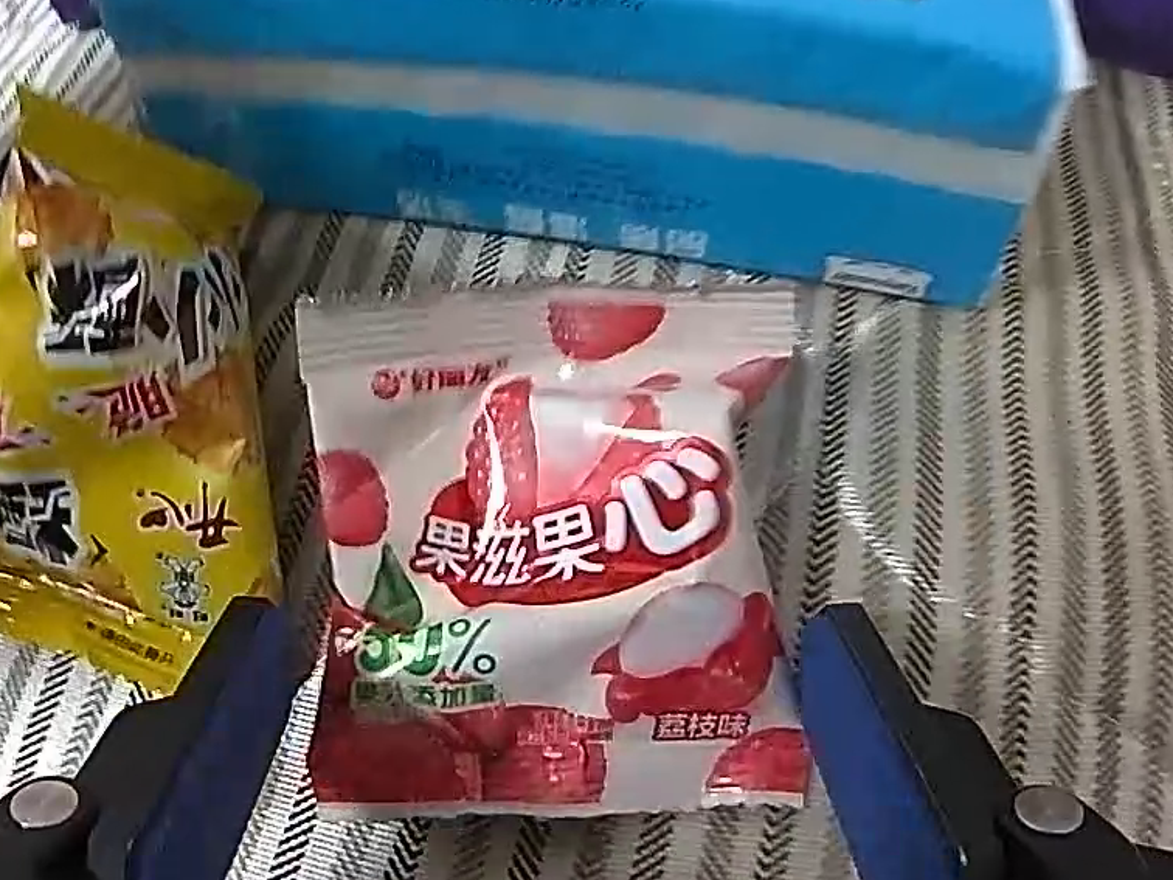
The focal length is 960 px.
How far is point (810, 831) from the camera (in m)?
0.113
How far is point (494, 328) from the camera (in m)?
0.128
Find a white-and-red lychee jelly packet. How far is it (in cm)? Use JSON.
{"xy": [553, 559], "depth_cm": 11.6}
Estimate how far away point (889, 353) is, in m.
0.152
